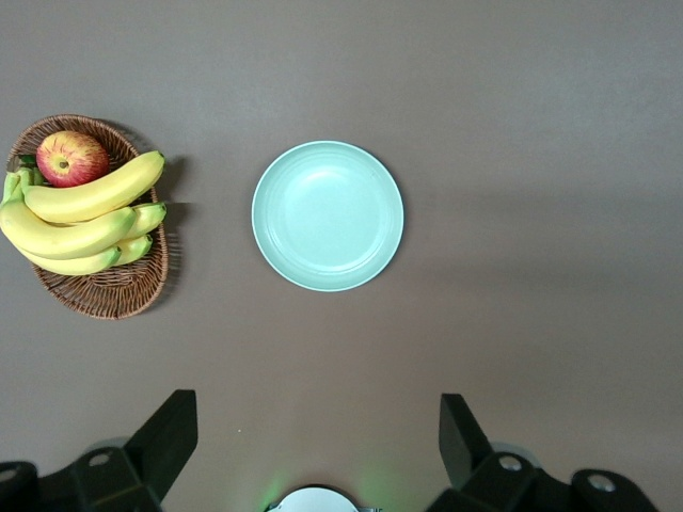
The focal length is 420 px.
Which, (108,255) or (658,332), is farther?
(658,332)

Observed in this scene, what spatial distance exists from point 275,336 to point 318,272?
0.125 m

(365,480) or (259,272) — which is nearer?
(259,272)

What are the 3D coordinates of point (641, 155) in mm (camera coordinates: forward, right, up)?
(515, 373, 132)

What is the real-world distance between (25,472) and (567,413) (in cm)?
68.5

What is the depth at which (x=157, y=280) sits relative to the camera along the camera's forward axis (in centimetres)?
57.6

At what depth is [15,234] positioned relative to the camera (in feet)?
1.618

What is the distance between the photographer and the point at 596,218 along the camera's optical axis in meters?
0.539

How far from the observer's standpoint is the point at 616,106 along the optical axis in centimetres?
50.2

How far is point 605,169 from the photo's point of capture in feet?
1.713

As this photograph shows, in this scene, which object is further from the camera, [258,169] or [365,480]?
[365,480]

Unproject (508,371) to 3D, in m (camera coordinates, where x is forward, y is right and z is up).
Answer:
(0.605, 0.240, -0.163)

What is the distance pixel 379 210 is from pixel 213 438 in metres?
0.461

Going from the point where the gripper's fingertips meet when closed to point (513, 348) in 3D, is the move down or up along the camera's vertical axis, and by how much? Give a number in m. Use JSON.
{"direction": "down", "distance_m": 0.064}

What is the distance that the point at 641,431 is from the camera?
2.017ft

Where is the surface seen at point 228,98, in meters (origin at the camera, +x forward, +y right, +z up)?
(0.532, -0.150, 0.209)

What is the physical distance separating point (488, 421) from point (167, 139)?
0.619 meters

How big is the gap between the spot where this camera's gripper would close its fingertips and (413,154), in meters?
0.433

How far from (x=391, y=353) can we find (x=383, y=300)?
8.5 centimetres

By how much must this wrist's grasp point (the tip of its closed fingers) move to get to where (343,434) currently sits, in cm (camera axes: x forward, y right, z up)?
(48.9, 0.7, -21.4)

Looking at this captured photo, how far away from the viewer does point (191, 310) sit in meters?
0.616

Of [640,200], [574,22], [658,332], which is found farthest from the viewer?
[658,332]

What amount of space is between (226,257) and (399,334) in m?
0.272

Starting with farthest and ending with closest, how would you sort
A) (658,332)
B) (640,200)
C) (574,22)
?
1. (658,332)
2. (640,200)
3. (574,22)

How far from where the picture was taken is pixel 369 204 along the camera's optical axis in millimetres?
552

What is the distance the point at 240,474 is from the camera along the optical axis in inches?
27.16

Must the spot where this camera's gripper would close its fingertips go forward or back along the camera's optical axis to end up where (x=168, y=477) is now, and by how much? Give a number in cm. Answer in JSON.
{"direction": "back", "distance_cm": 3.7}
